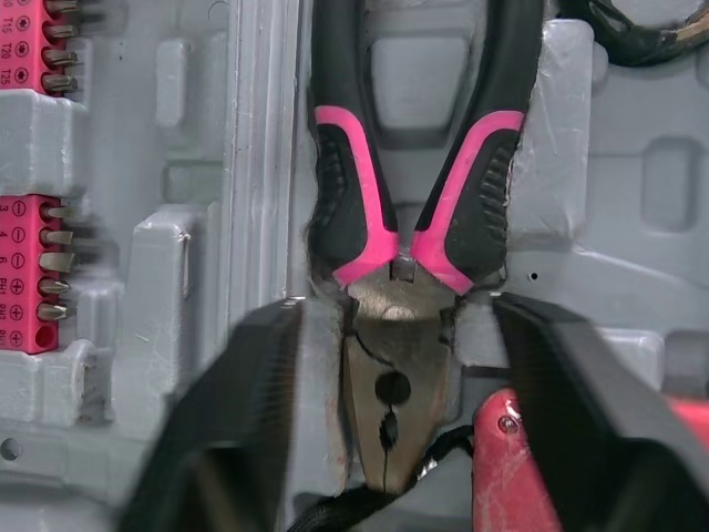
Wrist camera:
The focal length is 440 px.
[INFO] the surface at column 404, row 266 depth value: 111 mm
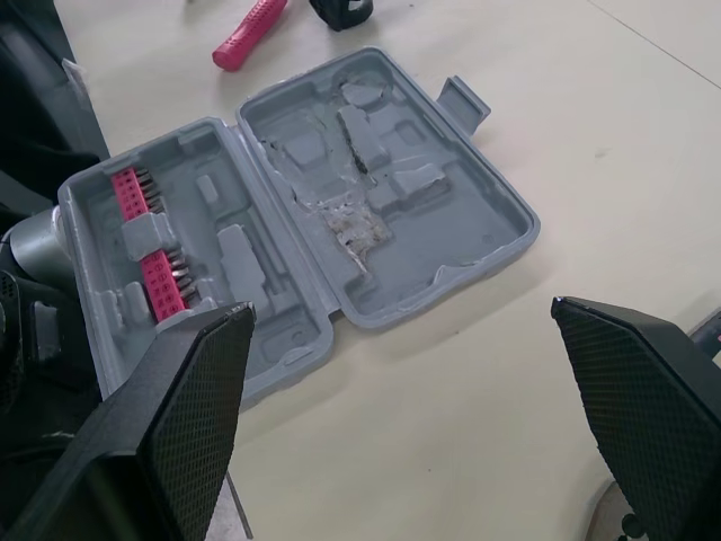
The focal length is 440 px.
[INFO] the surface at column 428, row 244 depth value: 260 mm
